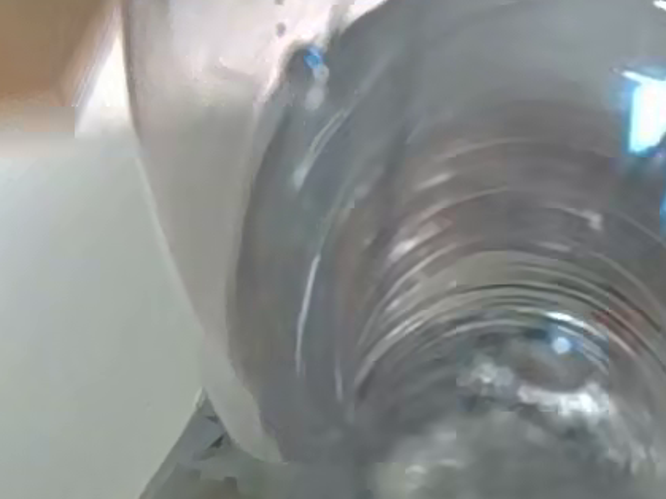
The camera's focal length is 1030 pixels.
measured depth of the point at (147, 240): 83.7 cm
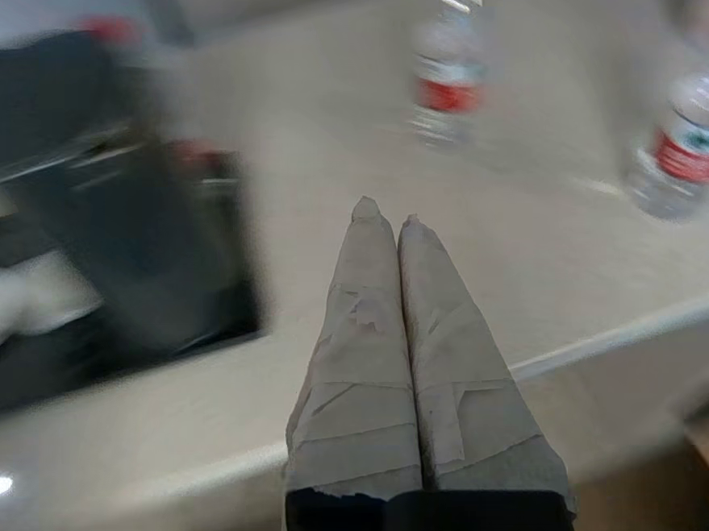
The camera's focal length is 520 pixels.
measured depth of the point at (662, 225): 46.4 cm
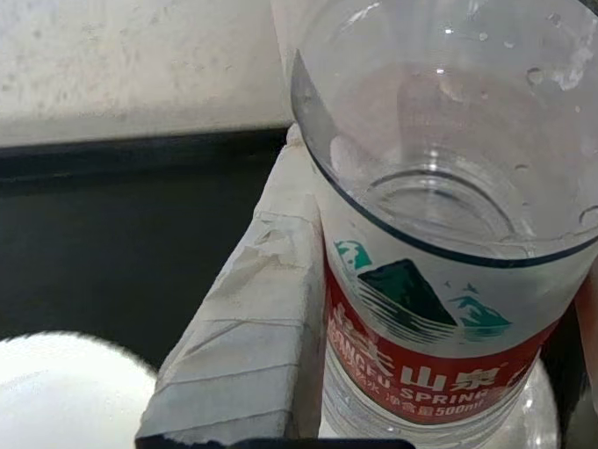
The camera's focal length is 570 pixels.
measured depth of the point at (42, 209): 23.3 cm
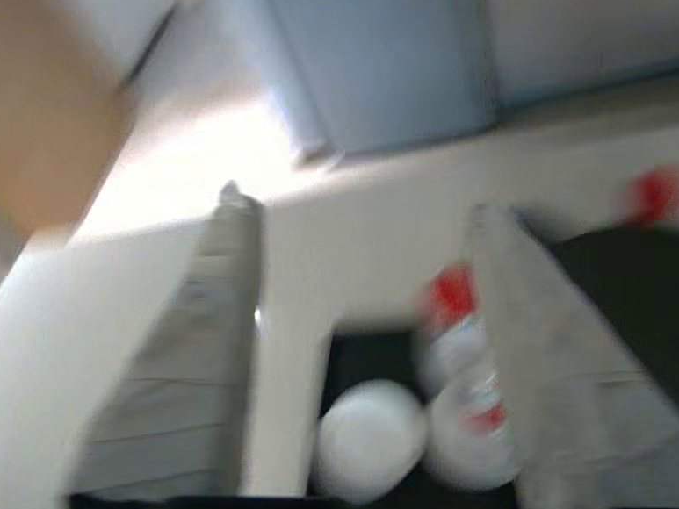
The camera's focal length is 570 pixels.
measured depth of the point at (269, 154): 247.9 cm
